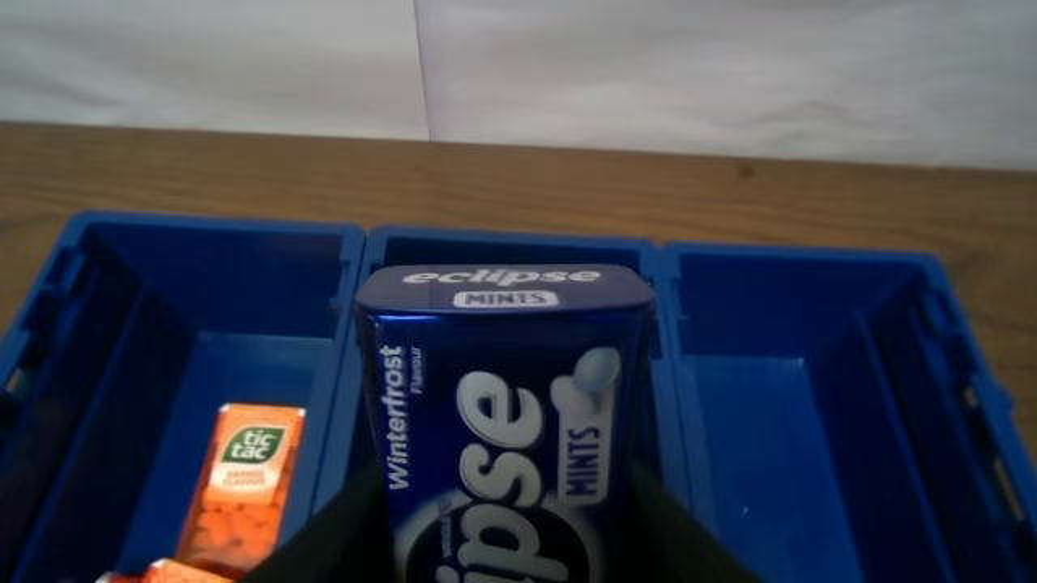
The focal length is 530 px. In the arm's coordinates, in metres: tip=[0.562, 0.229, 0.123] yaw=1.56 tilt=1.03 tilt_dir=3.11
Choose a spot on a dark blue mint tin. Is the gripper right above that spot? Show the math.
Dark blue mint tin: at (503, 438)
Where the gripper would land: (517, 459)
Error right in the picture: about -0.003 m
Error up in the picture: about -0.005 m, after correcting for the viewing angle (in raw pixels, the point is above the landing spot)
Picture right, in the arm's axes = (cos(yaw), sin(yaw)) = (cos(1.56), sin(1.56)) = (0.011, 1.000)
Picture up, in the arm's axes = (-sin(yaw), cos(yaw)) = (-1.000, 0.011)
Move = error right * picture right + error up * picture up = -0.003 * (0.011, 1.000) + (-0.005) * (-1.000, 0.011) = (0.005, -0.003) m
Goal = tip + move = (0.562, 0.229) + (0.005, -0.003) = (0.567, 0.226) m
Distance to move = sqrt(0.005^2 + (-0.003)^2) = 0.006 m
Lined up (within 0.02 m)? 0.006 < 0.02, so yes
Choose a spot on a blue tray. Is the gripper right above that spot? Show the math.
Blue tray: at (810, 284)
Where the gripper would land: (517, 459)
Error right in the picture: about 0.110 m
Error up in the picture: about 0.083 m
Picture right, in the arm's axes = (cos(yaw), sin(yaw)) = (cos(1.56), sin(1.56)) = (0.011, 1.000)
Picture up, in the arm's axes = (-sin(yaw), cos(yaw)) = (-1.000, 0.011)
Move = error right * picture right + error up * picture up = 0.110 * (0.011, 1.000) + 0.083 * (-1.000, 0.011) = (-0.082, 0.111) m
Goal = tip + move = (0.562, 0.229) + (-0.082, 0.111) = (0.480, 0.340) m
Distance to move = sqrt((-0.082)^2 + 0.111^2) = 0.138 m
Lined up (within 0.02 m)? 0.138 >= 0.02, so no
